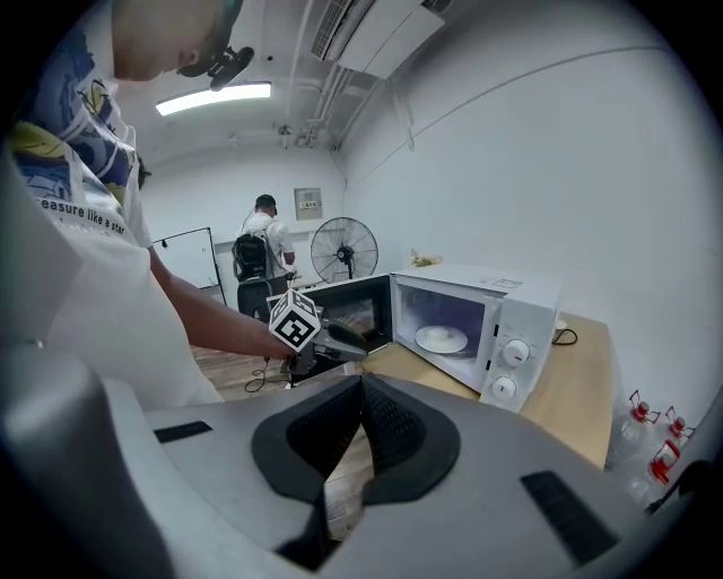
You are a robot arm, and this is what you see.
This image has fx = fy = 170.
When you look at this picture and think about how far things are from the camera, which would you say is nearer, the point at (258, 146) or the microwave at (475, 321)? the microwave at (475, 321)
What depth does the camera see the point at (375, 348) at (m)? 0.542 m
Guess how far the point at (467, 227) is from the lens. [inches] 40.6 in
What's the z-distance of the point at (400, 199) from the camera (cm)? 157.9 cm
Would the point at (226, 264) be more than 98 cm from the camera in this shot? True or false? true
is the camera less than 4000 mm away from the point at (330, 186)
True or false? true
